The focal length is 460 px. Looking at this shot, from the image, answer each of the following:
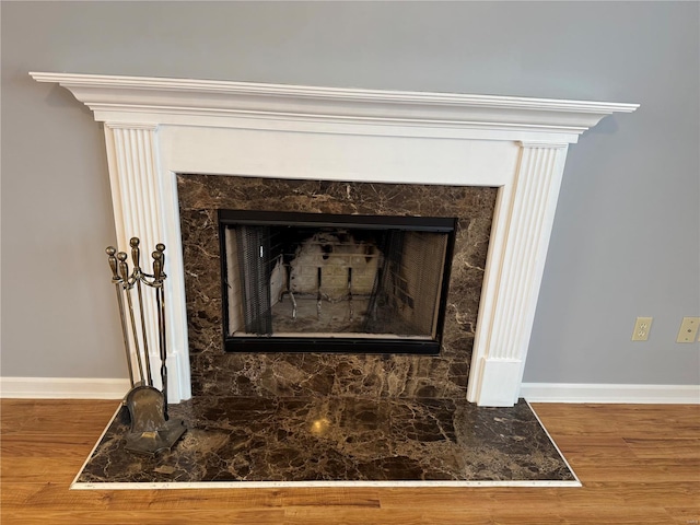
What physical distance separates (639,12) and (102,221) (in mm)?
2119

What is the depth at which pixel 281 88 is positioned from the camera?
150 centimetres

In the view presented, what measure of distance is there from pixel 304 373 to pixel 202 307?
1.72 feet

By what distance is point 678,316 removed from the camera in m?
2.07

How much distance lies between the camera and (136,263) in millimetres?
1532

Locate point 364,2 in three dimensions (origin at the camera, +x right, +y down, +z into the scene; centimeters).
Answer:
(5, -88, 155)

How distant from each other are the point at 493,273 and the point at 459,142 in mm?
560

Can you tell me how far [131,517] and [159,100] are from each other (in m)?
1.38

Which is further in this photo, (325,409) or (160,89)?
(325,409)

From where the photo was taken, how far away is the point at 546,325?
2.04 metres

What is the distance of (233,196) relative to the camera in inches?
68.6

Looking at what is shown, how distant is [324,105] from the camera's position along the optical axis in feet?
5.16

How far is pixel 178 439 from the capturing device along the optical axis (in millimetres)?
1768

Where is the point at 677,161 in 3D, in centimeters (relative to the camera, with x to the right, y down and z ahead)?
(130, -40, 182)

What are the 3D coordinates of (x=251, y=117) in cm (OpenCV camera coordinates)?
(-35, -51, 161)

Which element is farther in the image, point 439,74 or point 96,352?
point 96,352

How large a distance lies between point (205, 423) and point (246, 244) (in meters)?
0.75

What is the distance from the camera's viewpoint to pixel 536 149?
170 centimetres

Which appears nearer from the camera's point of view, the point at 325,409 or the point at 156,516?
the point at 156,516

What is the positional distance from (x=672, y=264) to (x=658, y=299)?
166 millimetres

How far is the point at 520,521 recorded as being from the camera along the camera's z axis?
5.05 ft
